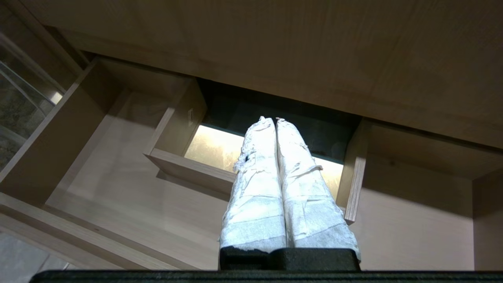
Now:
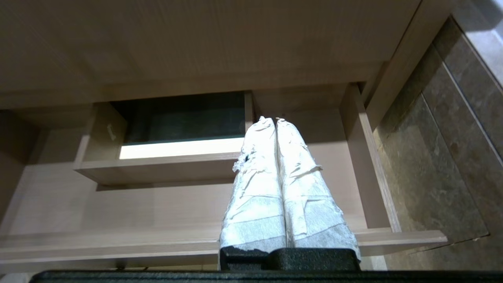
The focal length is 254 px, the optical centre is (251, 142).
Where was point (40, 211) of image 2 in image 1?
[98, 175]
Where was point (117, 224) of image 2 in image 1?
[165, 222]
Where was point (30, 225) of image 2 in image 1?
[85, 186]
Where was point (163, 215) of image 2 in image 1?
[216, 232]
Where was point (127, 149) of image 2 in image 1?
[197, 139]
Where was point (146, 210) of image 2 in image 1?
[199, 218]
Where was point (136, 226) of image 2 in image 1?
[184, 232]
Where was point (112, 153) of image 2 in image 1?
[183, 140]
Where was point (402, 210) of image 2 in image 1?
out of view
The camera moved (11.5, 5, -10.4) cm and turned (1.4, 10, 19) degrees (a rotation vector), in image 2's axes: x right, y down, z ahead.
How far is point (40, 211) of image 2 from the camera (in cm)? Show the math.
In image 1: (98, 175)
Lens distortion: small
Without the rotation = (98, 175) rotated by (-1.4, -10, -19) degrees = (53, 249)
Shift in y = 249 - 211 = 38 px
Pixels from centre = 249 - 142 = 107 px
Depth = (focal length * move down - pixels from centre * move ahead) / shift = (254 * 5 - 107 * (-10.4)) / 38 = (1270 - (-1112.8)) / 38 = 2382.8 / 38 = 62.7 cm
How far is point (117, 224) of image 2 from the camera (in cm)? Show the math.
In image 1: (165, 222)
Lens distortion: small
Without the rotation = (165, 222) rotated by (-1.4, -10, -19) degrees = (147, 268)
Shift in y = 268 - 224 = 44 px
Pixels from centre = 268 - 142 = 126 px
Depth = (focal length * move down - pixels from centre * move ahead) / shift = (254 * 5 - 126 * (-10.4)) / 44 = (1270 - (-1310.4)) / 44 = 2580.4 / 44 = 58.6 cm
